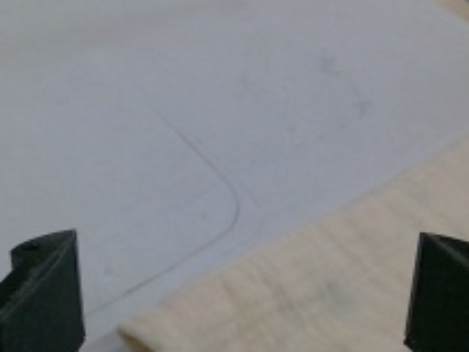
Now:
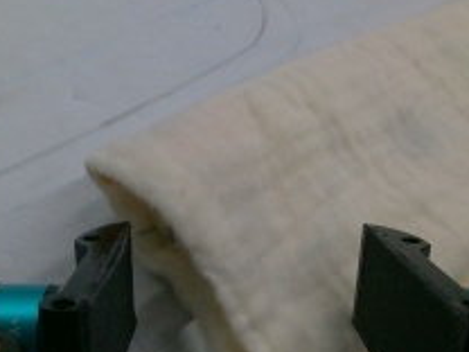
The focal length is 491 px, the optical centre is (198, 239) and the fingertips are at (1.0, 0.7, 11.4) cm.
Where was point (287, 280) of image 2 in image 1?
out of view
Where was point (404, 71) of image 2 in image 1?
[332, 252]
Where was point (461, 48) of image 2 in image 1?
[372, 233]
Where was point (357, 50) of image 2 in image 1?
[299, 238]
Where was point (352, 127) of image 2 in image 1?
[295, 294]
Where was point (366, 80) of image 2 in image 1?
[304, 260]
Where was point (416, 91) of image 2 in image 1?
[340, 266]
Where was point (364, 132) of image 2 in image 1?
[303, 297]
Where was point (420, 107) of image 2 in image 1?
[343, 278]
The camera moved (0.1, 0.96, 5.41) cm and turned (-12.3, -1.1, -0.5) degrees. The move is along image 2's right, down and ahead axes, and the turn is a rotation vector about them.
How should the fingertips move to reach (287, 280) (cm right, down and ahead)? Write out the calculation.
Match in image 1: out of view, so can't triangulate
Estimated depth ≈ 8.8 cm
Right of the camera = (x − centre x) × depth ÷ focal length = (287 − 198) × 8.8 ÷ 491 = 1.6 cm
Down from the camera = (y − centre y) × depth ÷ focal length = (280 − 239) × 8.8 ÷ 491 = 0.7 cm
From the fingertips = (right, down, depth) − fingertips = (1.6, 0.7, 8.8) − (1.0, 0.7, 11.4) = (0.6, 0.0, -2.6) cm
If I closed now, would that point be between the fingertips? yes
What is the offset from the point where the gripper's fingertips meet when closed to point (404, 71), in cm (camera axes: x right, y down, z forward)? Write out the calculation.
Match in image 1: (332, 252)
Lens distortion: small
With the camera's turn undone = (332, 252) rotated by (12.3, 1.1, 0.5) degrees = (345, 147)
Shift in y = 147 − 71 = 76 px
Pixels from centre = 147 − 239 = -92 px
Depth = (focal length × move down − pixels from centre × move ahead) ÷ shift = (491 × 0.96 − (-92) × 5.41) ÷ 76 = (471.36 − (-497.72)) ÷ 76 = 969.08 ÷ 76 = 12.8 cm
Right of the camera = (x − centre x) × depth ÷ focal length = (404 − 198) × 12.8 ÷ 491 = 5.4 cm
Down from the camera = (y − centre y) × depth ÷ focal length = (71 − 239) × 12.8 ÷ 491 = -4.4 cm
From the fingertips = (right, down, depth) − fingertips = (5.4, -4.4, 12.8) − (1.0, 0.7, 11.4) = (4.4, -5.1, 1.4) cm
If I closed now, would that point be between the fingertips? no
